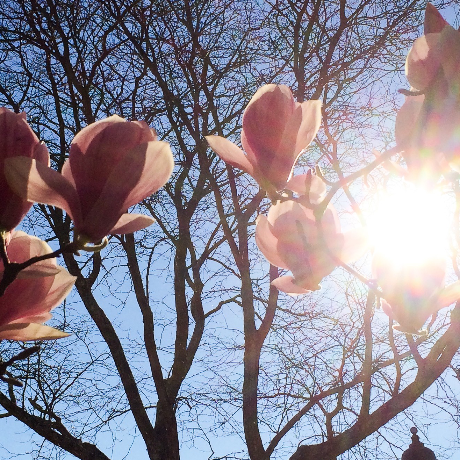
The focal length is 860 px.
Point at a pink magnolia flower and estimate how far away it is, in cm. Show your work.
Location: (100, 177)
Edge pixels: (22, 196), (171, 158)
Span in pixels = √((171 - 22)² + (196 - 158)²) = 154 px
Real span ≈ 11.6 cm
Distance = focal length × real span / span in pixels = 860 × 11.6 / 154 = 64.8 cm
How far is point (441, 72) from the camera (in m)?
0.794
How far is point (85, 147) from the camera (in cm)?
64.8
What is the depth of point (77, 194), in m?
0.644
